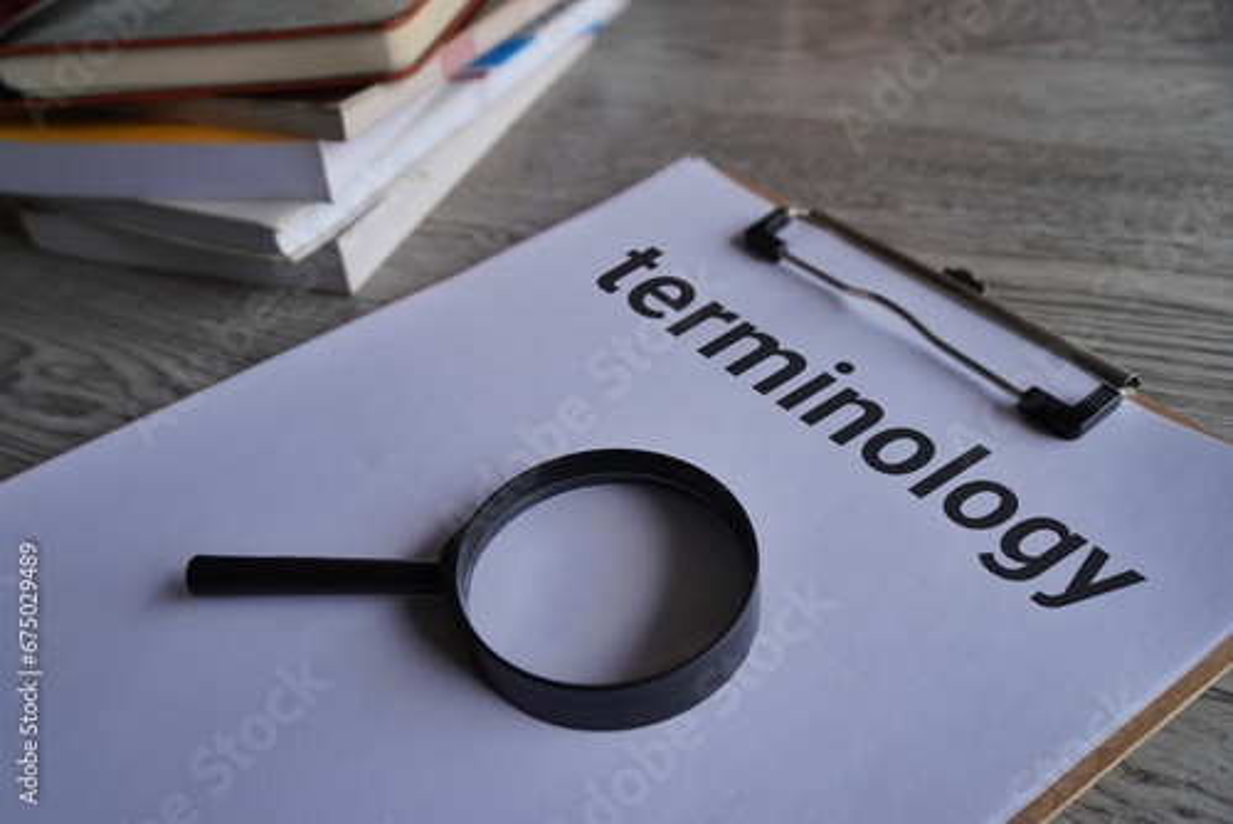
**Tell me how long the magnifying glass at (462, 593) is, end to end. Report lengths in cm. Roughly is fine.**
13 cm.

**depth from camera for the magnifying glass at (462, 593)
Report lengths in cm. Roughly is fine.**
40 cm.

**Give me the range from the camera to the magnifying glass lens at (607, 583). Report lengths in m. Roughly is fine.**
0.41 m.

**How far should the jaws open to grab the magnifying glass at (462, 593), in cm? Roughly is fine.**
6 cm.

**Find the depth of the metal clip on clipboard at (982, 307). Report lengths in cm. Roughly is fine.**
48 cm.

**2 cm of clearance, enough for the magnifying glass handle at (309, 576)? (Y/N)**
Y.

